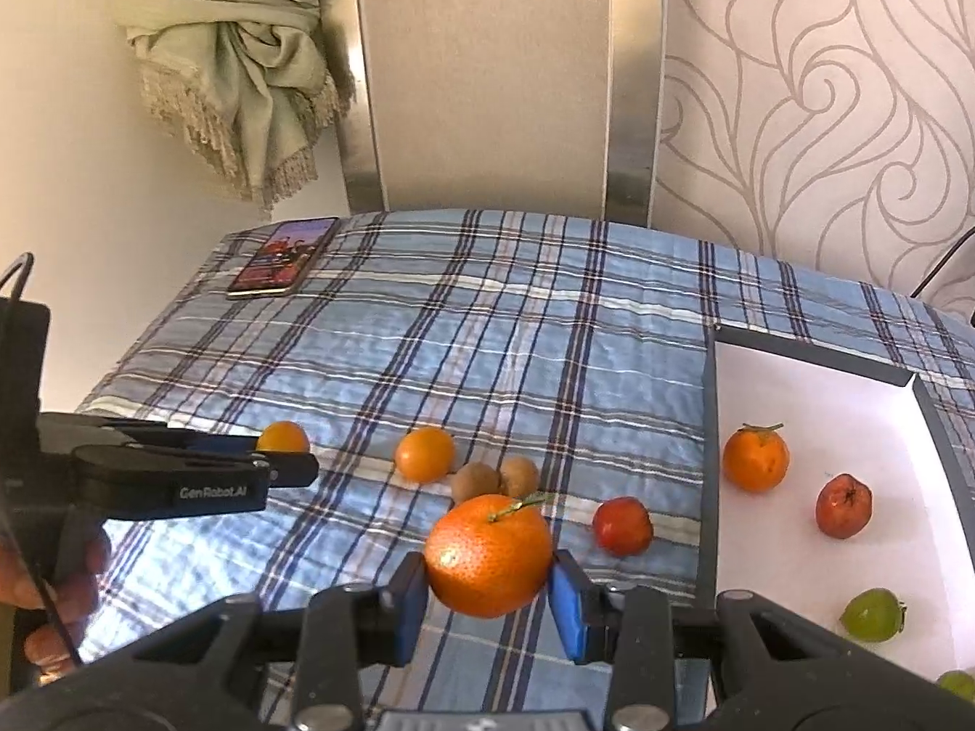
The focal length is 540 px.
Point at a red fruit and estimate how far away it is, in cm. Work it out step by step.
Pixel: (622, 525)
Edges: (615, 498), (629, 555)
Span in pixels = sqrt((629 - 615)**2 + (555 - 498)**2) = 59 px
Actual span ~ 2.9 cm
Distance from the camera = focal length * actual span / span in pixels = 540 * 2.9 / 59 = 26.5 cm
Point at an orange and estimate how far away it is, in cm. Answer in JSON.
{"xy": [489, 551], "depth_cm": 12.6}
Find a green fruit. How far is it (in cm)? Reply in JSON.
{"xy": [872, 616], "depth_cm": 19.6}
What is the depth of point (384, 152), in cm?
59.9
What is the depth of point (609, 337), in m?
0.397
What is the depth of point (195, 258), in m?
0.574
